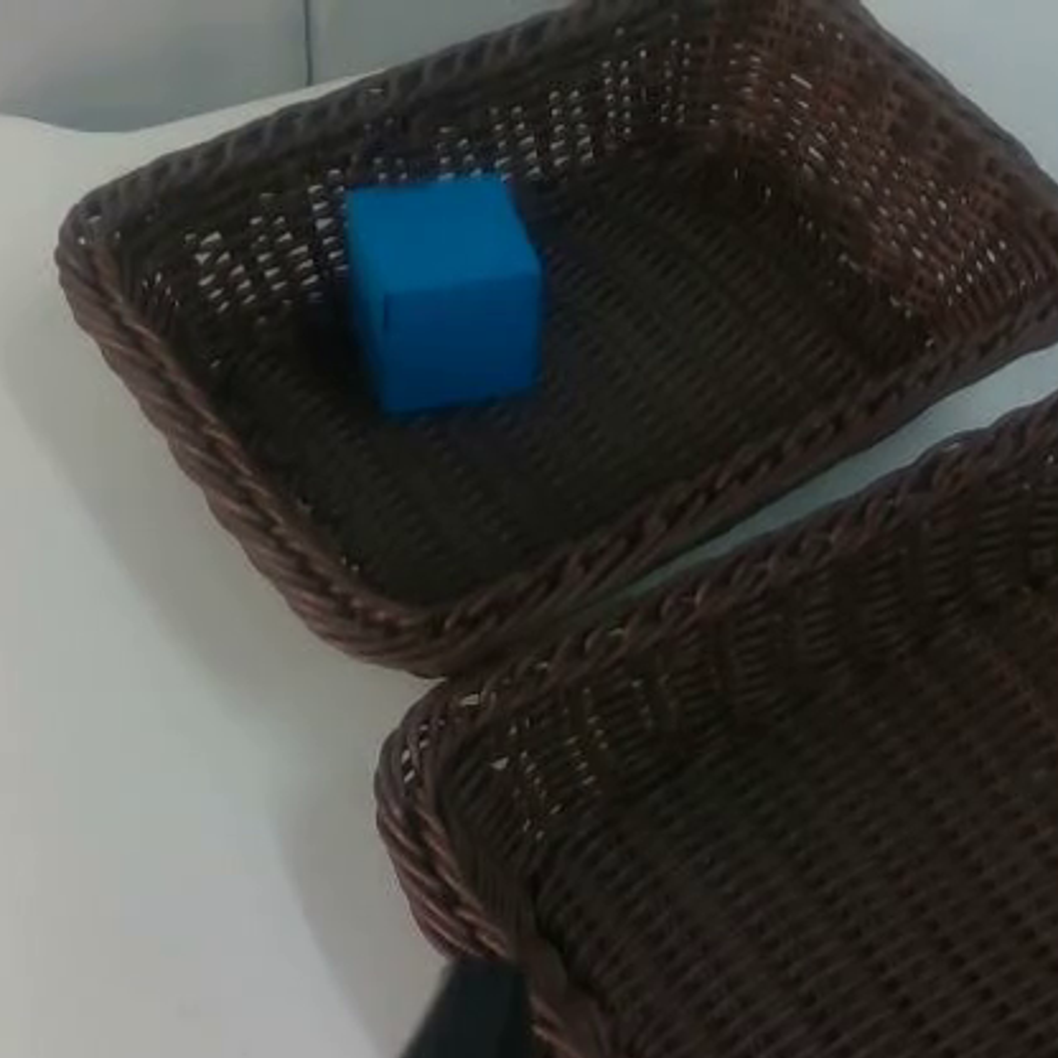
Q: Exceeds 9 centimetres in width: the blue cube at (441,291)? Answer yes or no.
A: no
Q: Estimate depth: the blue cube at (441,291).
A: ~46.1 centimetres
